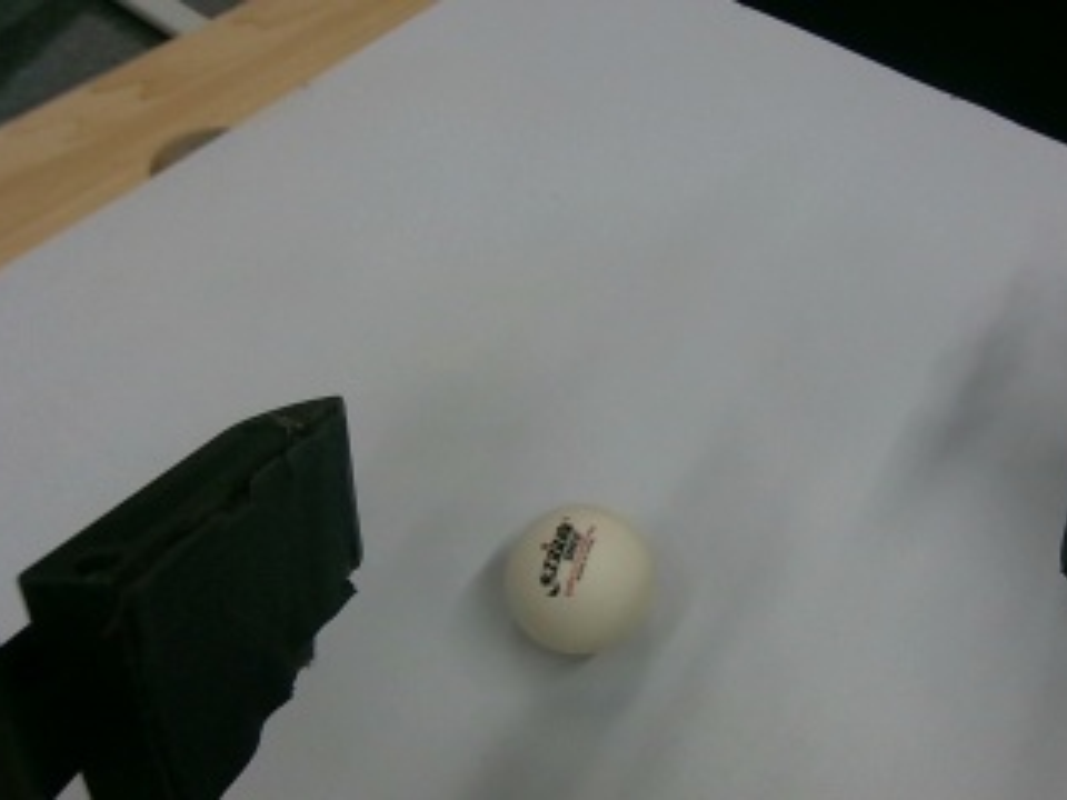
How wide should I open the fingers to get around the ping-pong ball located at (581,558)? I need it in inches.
~1.5 in
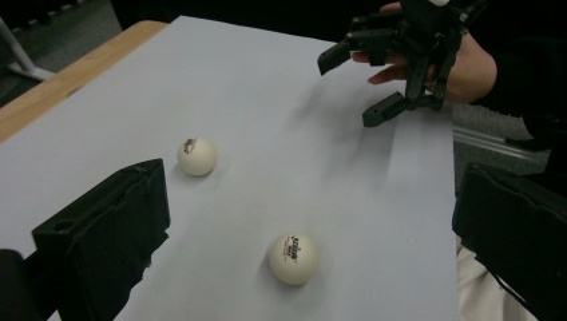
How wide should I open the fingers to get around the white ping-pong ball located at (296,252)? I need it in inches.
~1.5 in
